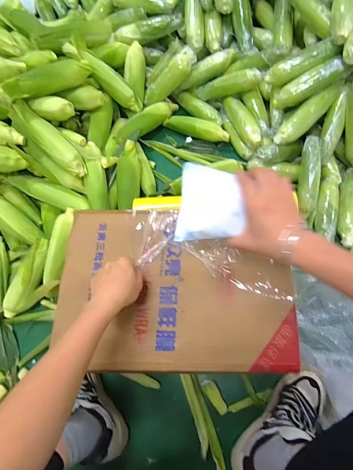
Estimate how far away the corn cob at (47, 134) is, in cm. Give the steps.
Endpoints: (10, 106), (86, 171)
True span ≈ 24.3 cm
Span in pixels = sqrt((86 - 10)^2 + (171 - 106)^2) = 100 px
Focal length ≈ 270 px
Distance from the camera = focal length * true span / span in pixels = 270 * 24.3 / 100 = 65.6 cm
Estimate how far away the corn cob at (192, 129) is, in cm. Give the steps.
Endpoints: (164, 122), (229, 138)
True span ≈ 20.7 cm
Span in pixels = sqrt((229 - 164)^2 + (138 - 122)^2) = 67 px
Distance from the camera = focal length * true span / span in pixels = 270 * 20.7 / 67 = 83.4 cm
